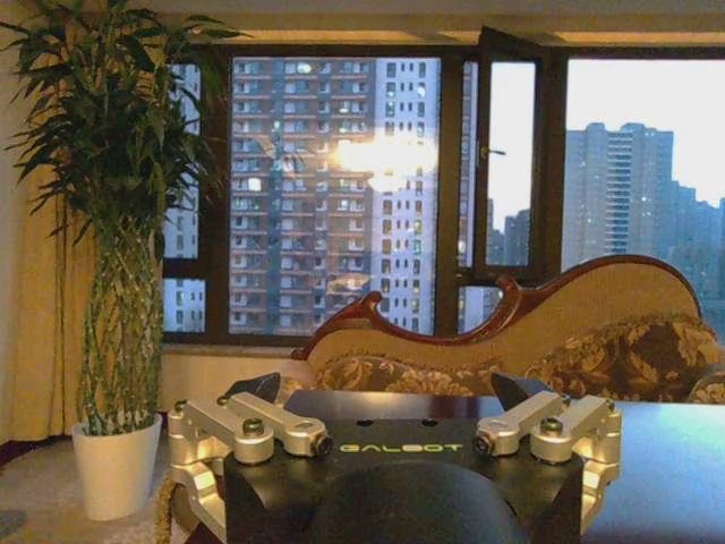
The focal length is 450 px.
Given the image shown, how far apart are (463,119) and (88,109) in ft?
5.64

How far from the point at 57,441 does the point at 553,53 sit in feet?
10.25

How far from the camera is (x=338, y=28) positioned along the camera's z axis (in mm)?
2189

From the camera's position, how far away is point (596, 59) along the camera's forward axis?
7.739 feet

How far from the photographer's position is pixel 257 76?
234.7 centimetres

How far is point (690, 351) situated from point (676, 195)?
1.32 m

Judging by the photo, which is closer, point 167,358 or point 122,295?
point 122,295

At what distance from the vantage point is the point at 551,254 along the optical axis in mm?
2376

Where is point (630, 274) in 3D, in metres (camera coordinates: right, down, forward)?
(1.006, -0.009, 1.694)

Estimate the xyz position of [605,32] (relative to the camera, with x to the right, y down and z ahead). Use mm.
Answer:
(1204, -1226, 2237)

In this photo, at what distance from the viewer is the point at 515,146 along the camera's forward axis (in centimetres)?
235.1

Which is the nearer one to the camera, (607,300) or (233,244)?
(607,300)

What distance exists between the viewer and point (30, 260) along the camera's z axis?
1.89 meters

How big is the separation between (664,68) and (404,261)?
170.8cm

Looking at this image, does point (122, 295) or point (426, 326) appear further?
point (426, 326)

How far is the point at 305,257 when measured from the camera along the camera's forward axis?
2.40 metres

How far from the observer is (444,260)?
2403 mm

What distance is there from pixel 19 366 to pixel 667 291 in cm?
263.1

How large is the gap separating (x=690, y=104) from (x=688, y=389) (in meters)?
1.74

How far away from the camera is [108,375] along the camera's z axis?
1608 mm

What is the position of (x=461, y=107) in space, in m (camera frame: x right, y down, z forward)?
(0.512, -0.900, 2.371)
